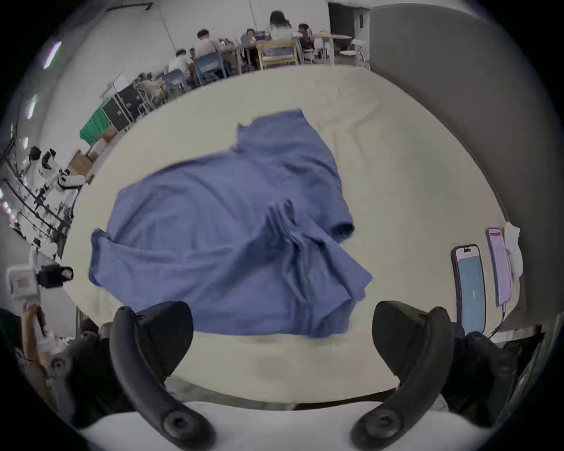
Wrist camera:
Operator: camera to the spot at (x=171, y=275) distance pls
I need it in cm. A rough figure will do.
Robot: 24 cm.
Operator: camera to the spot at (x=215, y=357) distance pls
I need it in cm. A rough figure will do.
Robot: 18 cm.
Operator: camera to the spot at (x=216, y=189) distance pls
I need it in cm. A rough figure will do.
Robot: 30 cm.
